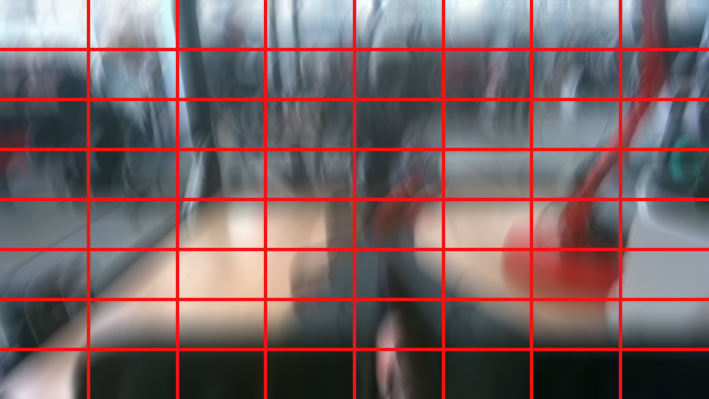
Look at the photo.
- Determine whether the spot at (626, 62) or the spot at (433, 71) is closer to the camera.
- The spot at (433, 71).
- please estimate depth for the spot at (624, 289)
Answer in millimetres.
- About 343 millimetres.
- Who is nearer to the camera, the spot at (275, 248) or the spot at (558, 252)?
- The spot at (558, 252).
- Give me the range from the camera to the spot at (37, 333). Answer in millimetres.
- About 355 millimetres.
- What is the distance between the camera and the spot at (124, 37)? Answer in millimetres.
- About 3782 millimetres.
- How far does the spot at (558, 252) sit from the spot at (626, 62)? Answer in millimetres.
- About 4937 millimetres.
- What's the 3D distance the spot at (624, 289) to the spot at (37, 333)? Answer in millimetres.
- About 578 millimetres.
